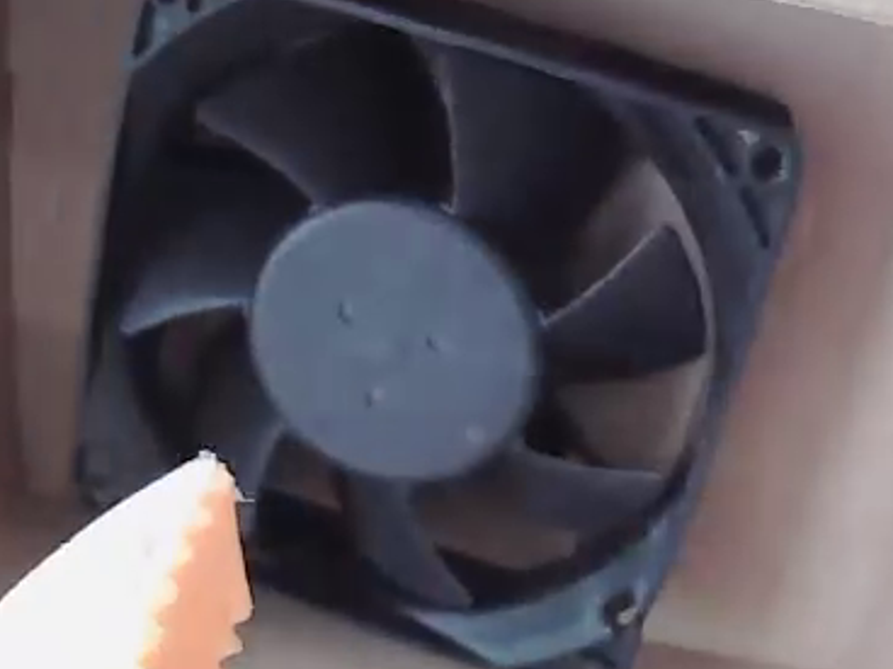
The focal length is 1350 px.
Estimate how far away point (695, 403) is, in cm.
21.6
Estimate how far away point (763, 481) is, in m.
0.223
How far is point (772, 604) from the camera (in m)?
0.229
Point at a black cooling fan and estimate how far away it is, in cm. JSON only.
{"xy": [428, 359], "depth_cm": 19.1}
